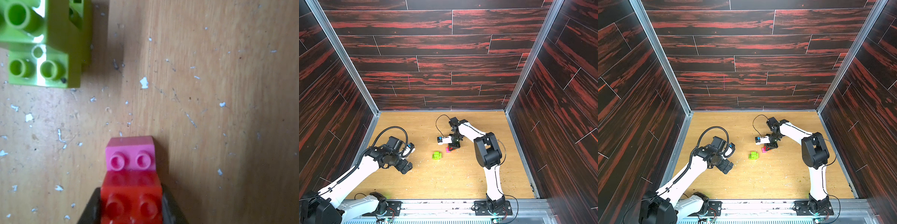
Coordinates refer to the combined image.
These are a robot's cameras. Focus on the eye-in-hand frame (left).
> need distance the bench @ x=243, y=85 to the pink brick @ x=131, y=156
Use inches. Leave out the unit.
3.6
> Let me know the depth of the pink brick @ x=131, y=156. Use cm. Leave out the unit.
9.5
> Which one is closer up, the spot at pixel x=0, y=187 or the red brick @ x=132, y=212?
red brick @ x=132, y=212
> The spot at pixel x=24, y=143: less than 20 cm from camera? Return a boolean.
true
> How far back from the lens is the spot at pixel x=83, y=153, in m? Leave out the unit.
0.120
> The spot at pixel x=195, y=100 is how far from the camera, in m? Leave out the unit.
0.122
